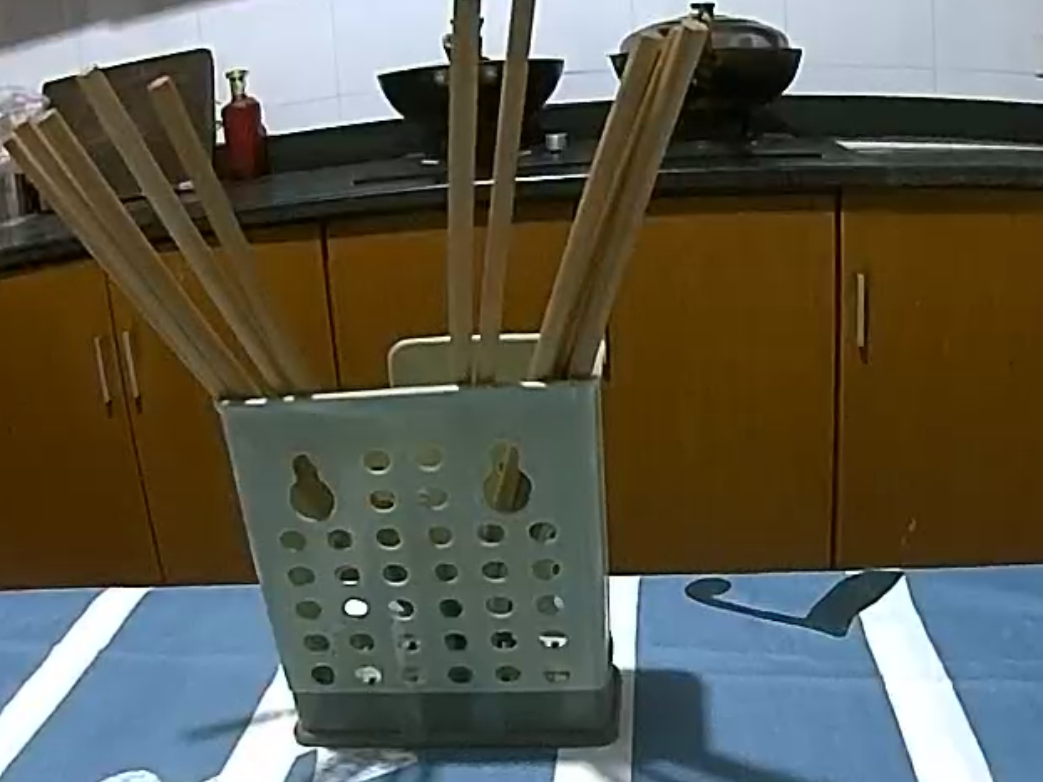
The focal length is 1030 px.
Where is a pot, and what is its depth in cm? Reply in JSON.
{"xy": [745, 64], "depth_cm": 154.4}
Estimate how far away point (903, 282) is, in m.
1.500
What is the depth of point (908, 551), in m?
1.681
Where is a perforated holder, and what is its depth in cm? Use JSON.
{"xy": [429, 556], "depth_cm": 36.4}
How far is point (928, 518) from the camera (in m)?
1.656
